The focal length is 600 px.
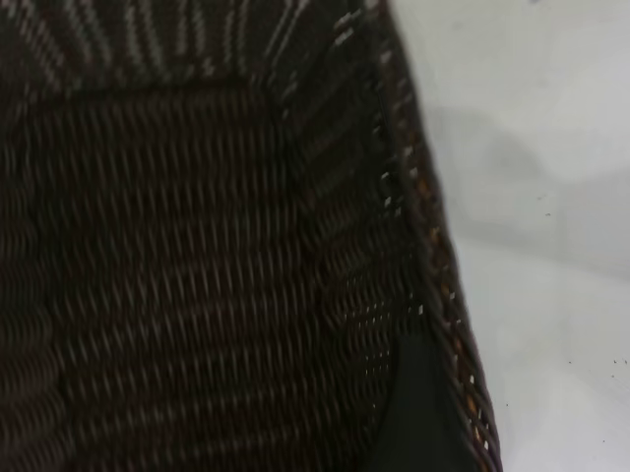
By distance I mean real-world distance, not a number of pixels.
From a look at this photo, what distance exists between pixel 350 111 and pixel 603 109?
0.667 feet

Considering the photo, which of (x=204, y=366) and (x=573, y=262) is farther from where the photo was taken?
(x=573, y=262)

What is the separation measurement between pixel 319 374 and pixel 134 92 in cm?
17.8

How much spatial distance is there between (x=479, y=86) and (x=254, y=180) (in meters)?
0.161

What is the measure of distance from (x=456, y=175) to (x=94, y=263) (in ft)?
0.691

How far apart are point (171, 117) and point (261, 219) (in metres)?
0.073

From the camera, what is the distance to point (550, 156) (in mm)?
382

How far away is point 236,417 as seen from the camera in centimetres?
29.8

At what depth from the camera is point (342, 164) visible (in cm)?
29.9

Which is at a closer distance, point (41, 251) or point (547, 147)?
point (41, 251)

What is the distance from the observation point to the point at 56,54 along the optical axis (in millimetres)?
295

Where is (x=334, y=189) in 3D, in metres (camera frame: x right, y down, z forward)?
(0.006, -0.028, 0.306)

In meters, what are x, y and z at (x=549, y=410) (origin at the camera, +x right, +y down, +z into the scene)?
(0.130, 0.095, 0.346)

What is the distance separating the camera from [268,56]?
1.084 ft

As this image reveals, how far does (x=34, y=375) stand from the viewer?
265 mm

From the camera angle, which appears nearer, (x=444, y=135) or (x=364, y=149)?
(x=364, y=149)

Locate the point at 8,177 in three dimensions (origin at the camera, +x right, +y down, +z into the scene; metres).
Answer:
(-0.147, -0.031, 0.285)

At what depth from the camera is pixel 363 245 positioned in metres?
0.288

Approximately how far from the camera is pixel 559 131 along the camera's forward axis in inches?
15.24

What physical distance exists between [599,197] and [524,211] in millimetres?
54

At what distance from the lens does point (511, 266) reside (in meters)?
0.361
